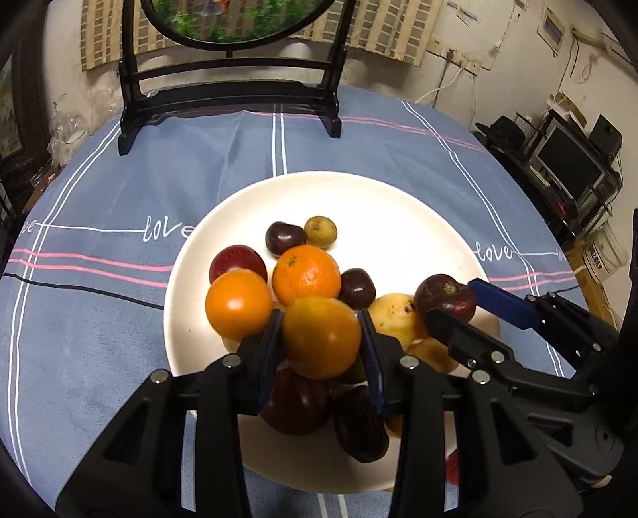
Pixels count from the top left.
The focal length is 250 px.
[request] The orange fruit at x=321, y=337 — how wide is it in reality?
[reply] Approx. 3.3 cm
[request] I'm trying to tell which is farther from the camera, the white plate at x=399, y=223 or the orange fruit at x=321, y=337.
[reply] The white plate
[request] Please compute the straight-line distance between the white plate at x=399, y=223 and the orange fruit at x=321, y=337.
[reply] Approx. 16.9 cm
